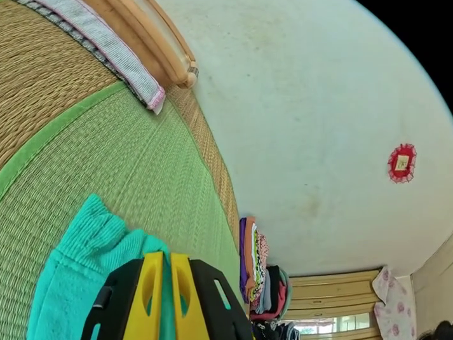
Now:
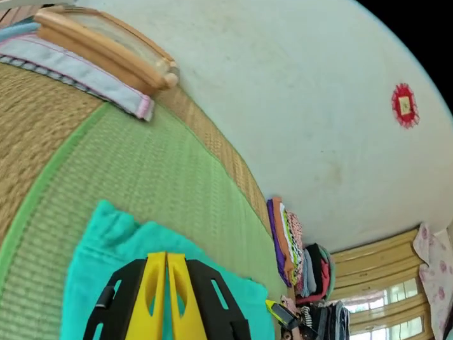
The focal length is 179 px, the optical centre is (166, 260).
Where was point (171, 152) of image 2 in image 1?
[170, 154]
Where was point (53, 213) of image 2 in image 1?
[30, 201]
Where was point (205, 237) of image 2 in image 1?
[186, 251]
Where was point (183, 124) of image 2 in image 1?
[186, 126]
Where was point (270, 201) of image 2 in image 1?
[244, 220]
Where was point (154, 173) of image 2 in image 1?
[151, 173]
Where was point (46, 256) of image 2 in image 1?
[11, 259]
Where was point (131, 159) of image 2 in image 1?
[131, 151]
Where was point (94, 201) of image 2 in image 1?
[83, 193]
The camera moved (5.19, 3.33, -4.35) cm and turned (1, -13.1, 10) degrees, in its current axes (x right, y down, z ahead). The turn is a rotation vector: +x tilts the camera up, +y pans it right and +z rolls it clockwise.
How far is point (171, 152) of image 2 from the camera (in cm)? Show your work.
Match in image 1: (170, 154)
Lens distortion: too large to triangulate
Depth by eye ≈ 54.2 cm
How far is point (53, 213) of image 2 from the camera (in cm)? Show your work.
Match in image 1: (30, 201)
Lens distortion: too large to triangulate
Depth by eye ≈ 24.9 cm
